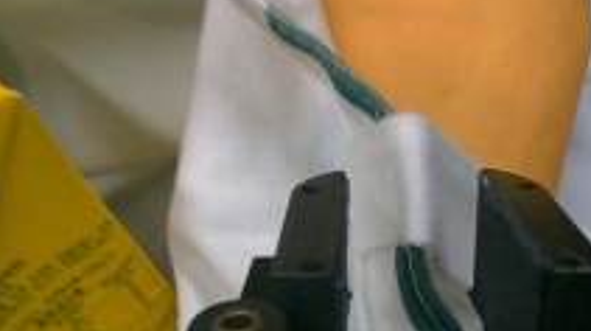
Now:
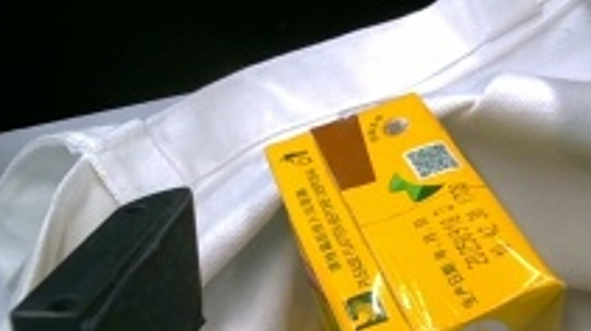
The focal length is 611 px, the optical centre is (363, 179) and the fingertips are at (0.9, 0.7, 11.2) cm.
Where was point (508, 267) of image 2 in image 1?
out of view
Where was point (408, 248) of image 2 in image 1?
out of view
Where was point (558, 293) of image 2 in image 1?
[17, 104]
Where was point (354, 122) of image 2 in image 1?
out of view
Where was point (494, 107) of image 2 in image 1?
out of view
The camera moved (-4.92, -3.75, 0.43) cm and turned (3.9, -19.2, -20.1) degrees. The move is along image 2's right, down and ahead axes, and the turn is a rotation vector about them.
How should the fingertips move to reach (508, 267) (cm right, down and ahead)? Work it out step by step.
Match in image 1: out of view, so can't triangulate
Estimated depth ≈ 10.8 cm
Right of the camera = (x − centre x) × depth / focal length = (508 − 363) × 10.8 / 611 = 2.6 cm
Down from the camera = (y − centre y) × depth / focal length = (267 − 179) × 10.8 / 611 = 1.6 cm
From the fingertips = (right, down, depth) − fingertips = (2.6, 1.6, 10.8) − (0.9, 0.7, 11.2) = (1.7, 0.9, -0.4) cm
Would the fingertips close on that exact spot? yes
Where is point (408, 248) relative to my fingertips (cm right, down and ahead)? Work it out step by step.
Match in image 1: out of view, so can't triangulate
Estimated depth ≈ 11.4 cm
Right of the camera = (x − centre x) × depth / focal length = (408 − 363) × 11.4 / 611 = 0.8 cm
Down from the camera = (y − centre y) × depth / focal length = (248 − 179) × 11.4 / 611 = 1.3 cm
From the fingertips = (right, down, depth) − fingertips = (0.8, 1.3, 11.4) − (0.9, 0.7, 11.2) = (-0.1, 0.6, 0.2) cm
Would the fingertips close on that exact spot? yes
